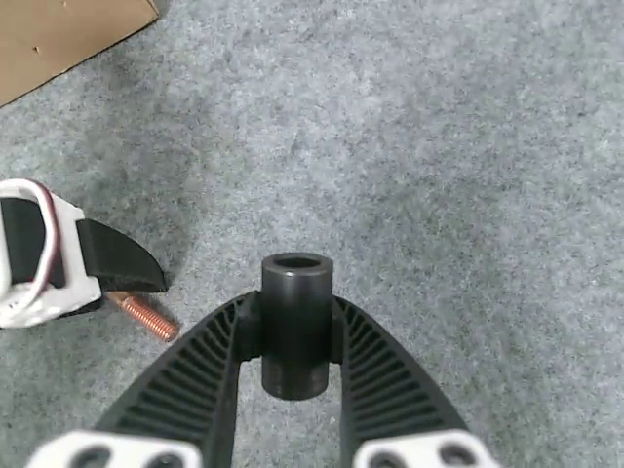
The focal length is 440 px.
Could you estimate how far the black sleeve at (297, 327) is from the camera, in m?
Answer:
The z-distance from the camera to the black sleeve at (297, 327) is 0.117 m.
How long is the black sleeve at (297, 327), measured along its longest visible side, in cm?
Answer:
The actual length of the black sleeve at (297, 327) is close to 4.1 cm.
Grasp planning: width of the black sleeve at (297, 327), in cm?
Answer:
The width across the black sleeve at (297, 327) works out to 1.9 cm.
